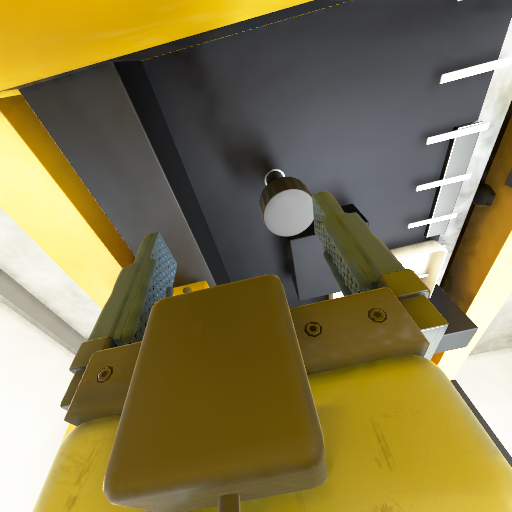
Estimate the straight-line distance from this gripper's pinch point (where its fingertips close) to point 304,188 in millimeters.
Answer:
102

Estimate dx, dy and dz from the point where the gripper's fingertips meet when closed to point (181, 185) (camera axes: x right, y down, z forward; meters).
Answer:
(-0.067, -0.057, 0.096)

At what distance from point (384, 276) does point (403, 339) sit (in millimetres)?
30

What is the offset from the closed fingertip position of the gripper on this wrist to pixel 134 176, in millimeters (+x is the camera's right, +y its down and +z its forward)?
(-94, -53, 54)

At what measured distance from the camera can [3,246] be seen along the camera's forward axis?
1.310m

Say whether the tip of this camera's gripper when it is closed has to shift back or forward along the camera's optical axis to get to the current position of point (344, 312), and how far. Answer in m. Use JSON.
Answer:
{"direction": "back", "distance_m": 0.088}

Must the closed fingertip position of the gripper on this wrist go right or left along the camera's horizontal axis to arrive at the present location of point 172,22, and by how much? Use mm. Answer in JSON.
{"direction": "left", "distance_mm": 20}

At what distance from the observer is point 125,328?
0.317 ft

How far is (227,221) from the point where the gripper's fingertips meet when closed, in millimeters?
183

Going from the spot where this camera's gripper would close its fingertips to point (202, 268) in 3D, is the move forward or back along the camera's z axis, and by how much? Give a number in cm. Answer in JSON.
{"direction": "forward", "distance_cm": 12.7}

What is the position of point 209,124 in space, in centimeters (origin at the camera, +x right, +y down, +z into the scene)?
(-4.9, -13.9, 25.9)

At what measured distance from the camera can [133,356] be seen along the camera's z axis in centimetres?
7.3

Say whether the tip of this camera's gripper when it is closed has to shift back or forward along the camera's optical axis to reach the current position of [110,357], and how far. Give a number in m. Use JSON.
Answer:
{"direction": "back", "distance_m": 0.082}

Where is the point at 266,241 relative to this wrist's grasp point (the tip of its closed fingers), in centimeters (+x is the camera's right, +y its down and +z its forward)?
(2.6, -0.6, 20.6)

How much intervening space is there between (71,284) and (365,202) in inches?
69.80

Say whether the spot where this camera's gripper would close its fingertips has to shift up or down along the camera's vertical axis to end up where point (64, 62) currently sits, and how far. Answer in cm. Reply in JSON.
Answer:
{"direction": "up", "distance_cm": 7.2}

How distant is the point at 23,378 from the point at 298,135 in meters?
1.985

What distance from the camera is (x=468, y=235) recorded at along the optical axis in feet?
1.414

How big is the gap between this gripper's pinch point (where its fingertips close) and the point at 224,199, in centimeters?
17.0

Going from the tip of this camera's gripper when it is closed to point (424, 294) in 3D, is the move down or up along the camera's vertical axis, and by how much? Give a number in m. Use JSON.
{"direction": "down", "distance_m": 0.028}
